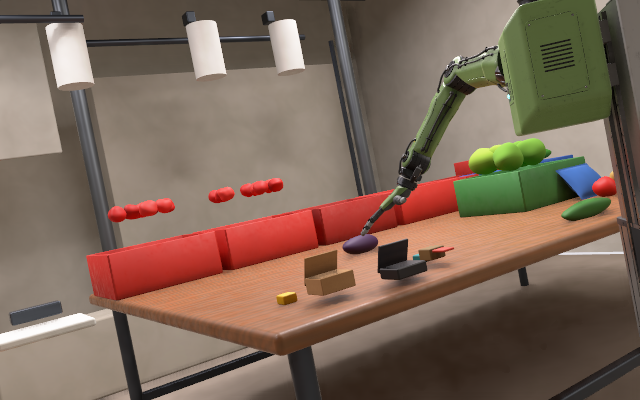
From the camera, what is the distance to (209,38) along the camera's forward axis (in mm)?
4933

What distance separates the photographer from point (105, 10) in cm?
663.2

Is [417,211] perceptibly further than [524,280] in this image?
No

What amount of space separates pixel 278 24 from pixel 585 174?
3.122m

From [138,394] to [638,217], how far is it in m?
2.837

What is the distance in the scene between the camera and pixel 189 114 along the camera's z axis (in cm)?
615.5

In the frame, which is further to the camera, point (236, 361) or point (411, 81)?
point (411, 81)

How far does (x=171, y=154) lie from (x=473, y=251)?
441.8cm

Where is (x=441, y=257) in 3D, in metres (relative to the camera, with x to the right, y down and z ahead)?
(0.413, 0.195, 2.022)

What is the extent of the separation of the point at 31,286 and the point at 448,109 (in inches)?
216.23

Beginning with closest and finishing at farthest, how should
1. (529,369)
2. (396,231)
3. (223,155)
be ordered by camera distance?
(529,369) < (396,231) < (223,155)

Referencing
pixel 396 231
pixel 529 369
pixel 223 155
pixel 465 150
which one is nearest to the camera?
pixel 529 369

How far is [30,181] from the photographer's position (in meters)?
6.069

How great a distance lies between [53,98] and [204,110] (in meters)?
1.594

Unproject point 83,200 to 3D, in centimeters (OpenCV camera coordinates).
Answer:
(-251.4, 0.5, 632.9)

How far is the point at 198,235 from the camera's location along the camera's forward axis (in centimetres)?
300.9

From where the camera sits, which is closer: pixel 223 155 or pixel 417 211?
pixel 417 211

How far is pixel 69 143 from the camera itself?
20.683 ft

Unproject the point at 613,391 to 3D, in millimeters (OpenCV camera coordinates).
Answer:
(1321, 862, 2679)

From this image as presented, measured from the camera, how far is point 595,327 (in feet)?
11.852

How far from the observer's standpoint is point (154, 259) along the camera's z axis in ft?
9.443

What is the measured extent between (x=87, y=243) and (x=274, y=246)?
3.798m

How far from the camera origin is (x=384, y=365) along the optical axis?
3679 millimetres
